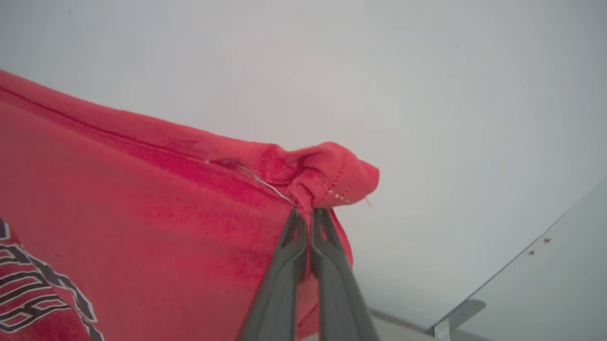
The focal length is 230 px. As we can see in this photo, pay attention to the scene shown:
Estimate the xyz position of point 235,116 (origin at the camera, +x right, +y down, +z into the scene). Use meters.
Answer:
(-0.104, -0.086, 0.369)

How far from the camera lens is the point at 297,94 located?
1.170ft

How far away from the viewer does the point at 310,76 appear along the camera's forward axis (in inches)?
13.70

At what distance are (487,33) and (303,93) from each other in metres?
0.25

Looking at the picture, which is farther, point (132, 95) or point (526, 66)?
point (132, 95)

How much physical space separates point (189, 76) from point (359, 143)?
29.0 centimetres

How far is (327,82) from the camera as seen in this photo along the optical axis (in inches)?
13.66

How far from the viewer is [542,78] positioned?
29.2 cm

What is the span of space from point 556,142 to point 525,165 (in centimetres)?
4.7

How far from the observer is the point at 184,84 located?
0.38 m

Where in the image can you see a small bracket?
(455,315)

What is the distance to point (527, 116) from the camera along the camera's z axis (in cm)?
30.7

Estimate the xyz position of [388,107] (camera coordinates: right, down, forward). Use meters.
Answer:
(0.127, -0.094, 0.342)

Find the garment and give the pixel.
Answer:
[327,178]

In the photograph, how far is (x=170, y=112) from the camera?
0.39 meters

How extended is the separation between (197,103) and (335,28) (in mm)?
240

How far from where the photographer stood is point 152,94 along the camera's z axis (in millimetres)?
391
